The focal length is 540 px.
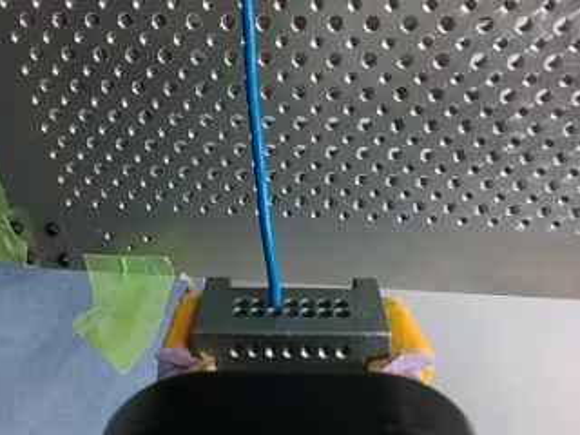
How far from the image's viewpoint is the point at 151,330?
418mm

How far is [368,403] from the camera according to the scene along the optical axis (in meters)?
0.08

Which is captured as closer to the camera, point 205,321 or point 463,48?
point 205,321

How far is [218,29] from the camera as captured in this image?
1.035 ft

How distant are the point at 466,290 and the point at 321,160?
156 mm

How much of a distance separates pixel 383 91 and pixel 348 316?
236 millimetres

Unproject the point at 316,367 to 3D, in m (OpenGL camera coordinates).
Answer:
(0.006, -0.031, -0.114)

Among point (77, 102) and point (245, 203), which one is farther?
point (245, 203)

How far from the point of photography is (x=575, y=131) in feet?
1.08

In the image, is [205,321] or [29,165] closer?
[205,321]

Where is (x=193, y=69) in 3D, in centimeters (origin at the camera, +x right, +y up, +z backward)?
(-5.8, 8.9, -33.1)

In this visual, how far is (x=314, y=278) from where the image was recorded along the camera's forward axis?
16.60 inches

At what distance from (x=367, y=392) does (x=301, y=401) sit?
0.01m

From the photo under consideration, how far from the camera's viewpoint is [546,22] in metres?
0.29

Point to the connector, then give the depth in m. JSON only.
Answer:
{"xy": [289, 309], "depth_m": 0.117}

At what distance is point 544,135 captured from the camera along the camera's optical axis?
33.3 cm

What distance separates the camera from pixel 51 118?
0.36m
